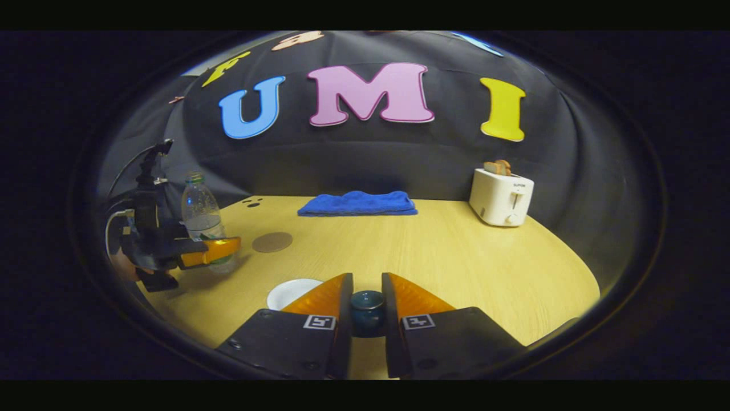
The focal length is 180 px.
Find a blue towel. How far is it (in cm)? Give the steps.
Position in the image: (358, 203)
Edge pixels: (306, 203), (412, 202)
Apparent span = sqrt((412 - 306)**2 + (203 - 202)**2) = 106 px
True span ~ 34.2 cm
Distance = focal length * true span / apparent span = 180 * 34.2 / 106 = 58.1 cm
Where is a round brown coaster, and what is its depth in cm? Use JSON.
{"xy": [272, 241], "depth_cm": 39.1}
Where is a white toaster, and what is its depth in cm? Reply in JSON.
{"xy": [500, 197], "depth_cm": 38.0}
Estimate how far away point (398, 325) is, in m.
0.07
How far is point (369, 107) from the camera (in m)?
0.48
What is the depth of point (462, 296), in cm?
21.5
